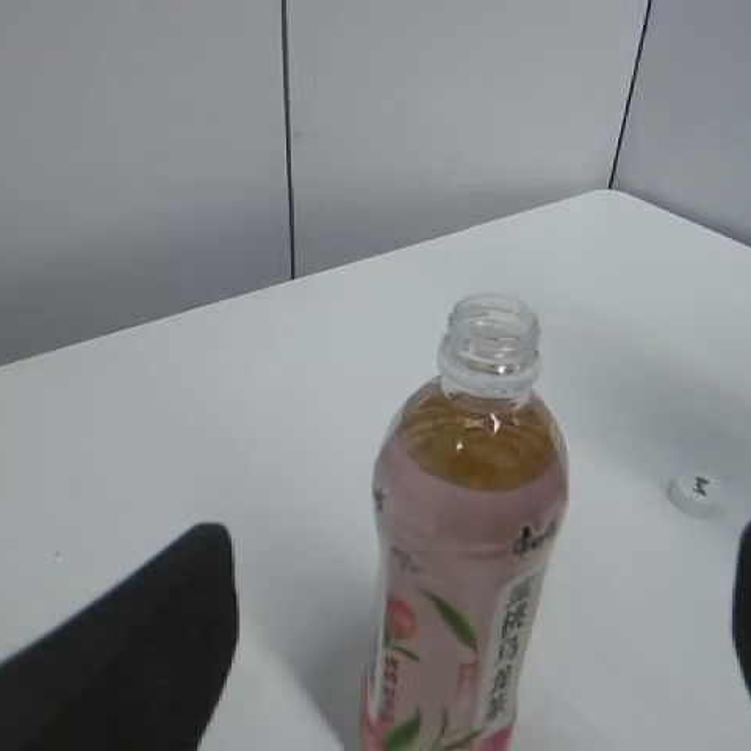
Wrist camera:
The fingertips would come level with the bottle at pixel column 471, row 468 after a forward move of 0.101 metres.
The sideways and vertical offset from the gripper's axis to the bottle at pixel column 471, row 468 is 0.003 metres to the left and 0.039 metres down.
